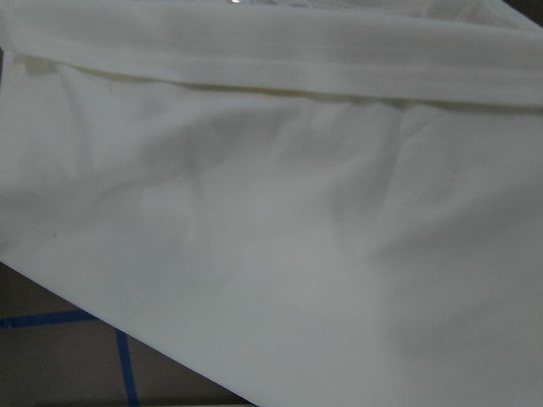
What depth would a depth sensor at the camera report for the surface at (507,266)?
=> around 23.5 centimetres
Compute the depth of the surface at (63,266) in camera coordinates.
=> around 32.2 centimetres
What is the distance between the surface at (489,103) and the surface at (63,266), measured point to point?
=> around 33.4 centimetres
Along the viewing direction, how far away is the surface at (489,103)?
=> around 23.8 centimetres
